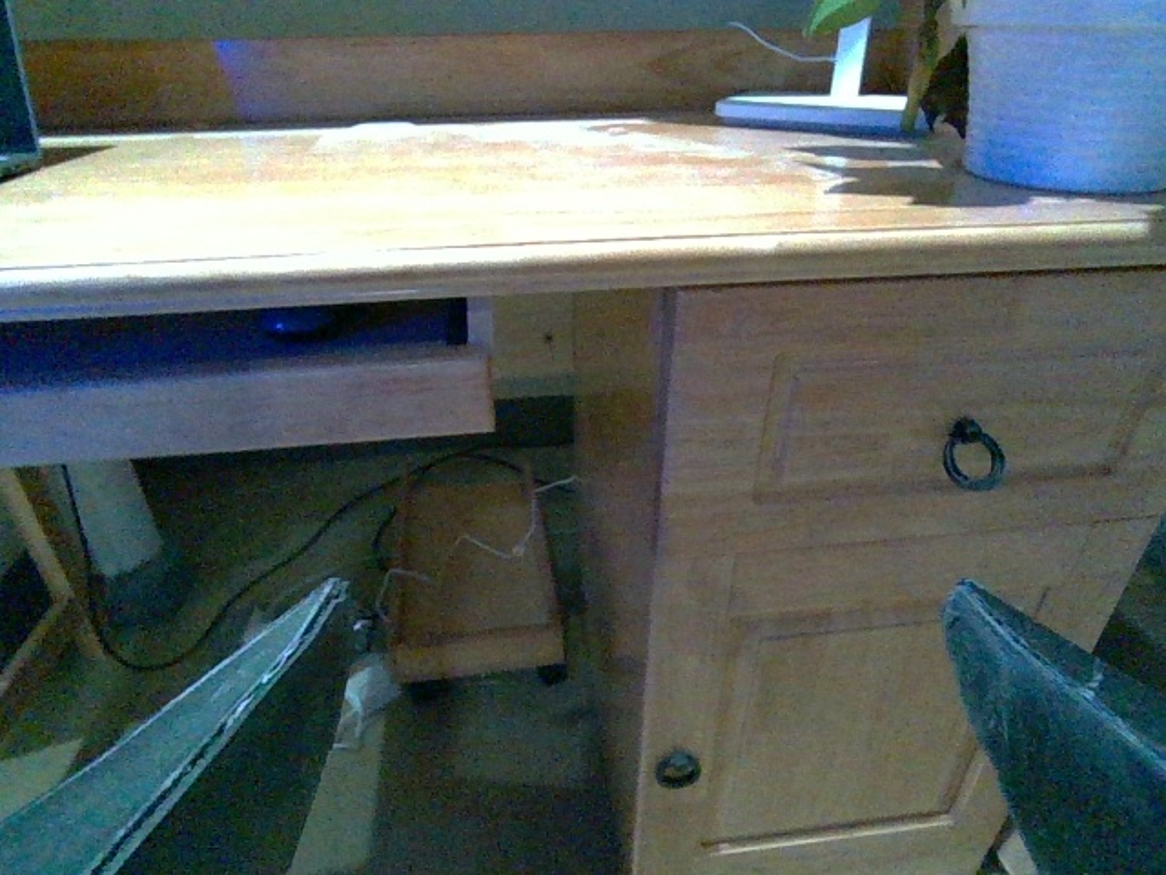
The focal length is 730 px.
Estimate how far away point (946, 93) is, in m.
0.55
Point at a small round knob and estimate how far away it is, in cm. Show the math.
Position in the image: (676, 770)
Edges: (654, 769), (700, 769)
Span in the image = 700 − 654 = 46 px
Actual span ≈ 4.2 cm
Distance = focal length × actual span ÷ span in the image = 730 × 4.2 ÷ 46 = 66.7 cm
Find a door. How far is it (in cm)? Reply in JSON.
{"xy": [820, 728], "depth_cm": 63.6}
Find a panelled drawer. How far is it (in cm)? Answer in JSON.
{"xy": [877, 418], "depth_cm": 45.4}
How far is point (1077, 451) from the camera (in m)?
0.49
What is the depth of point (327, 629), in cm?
9.0
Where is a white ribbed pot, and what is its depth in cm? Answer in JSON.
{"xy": [1068, 93], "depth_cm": 43.4}
